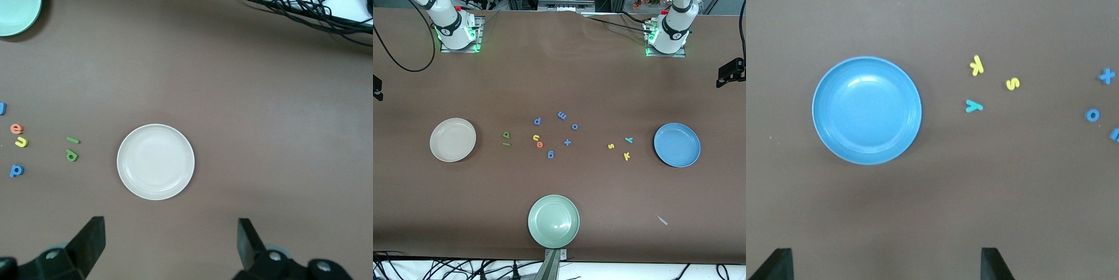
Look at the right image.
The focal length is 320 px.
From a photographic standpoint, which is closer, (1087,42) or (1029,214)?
(1087,42)

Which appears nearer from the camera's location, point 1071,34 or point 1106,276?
point 1071,34

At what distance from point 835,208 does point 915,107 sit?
0.260 metres

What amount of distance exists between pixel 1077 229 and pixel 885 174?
0.430 metres

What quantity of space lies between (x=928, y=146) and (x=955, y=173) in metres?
0.079

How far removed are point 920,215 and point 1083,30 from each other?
479mm

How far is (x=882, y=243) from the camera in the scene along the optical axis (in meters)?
0.660

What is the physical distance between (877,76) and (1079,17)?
391mm

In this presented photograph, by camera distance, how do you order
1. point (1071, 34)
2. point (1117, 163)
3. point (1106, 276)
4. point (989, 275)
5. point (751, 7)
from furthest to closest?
point (1106, 276) → point (1117, 163) → point (1071, 34) → point (751, 7) → point (989, 275)

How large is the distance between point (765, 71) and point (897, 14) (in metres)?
0.260

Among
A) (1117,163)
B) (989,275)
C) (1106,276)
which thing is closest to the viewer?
(989,275)

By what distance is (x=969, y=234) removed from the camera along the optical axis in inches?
26.79

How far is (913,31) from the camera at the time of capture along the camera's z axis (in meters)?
0.574

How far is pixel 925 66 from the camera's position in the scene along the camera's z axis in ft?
1.938

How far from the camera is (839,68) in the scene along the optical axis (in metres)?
0.553

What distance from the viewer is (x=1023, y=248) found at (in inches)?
27.73

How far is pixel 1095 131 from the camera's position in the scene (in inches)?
26.16

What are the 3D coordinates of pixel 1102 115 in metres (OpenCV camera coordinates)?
(0.338, -0.049, 0.659)

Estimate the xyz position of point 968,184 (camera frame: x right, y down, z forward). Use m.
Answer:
(0.072, 0.091, 0.655)

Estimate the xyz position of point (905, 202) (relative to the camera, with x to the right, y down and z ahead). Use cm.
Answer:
(-5.6, 12.7, 64.6)

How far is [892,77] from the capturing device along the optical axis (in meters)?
0.578

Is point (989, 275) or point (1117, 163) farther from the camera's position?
point (1117, 163)

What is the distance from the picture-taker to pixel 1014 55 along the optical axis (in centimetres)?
60.9
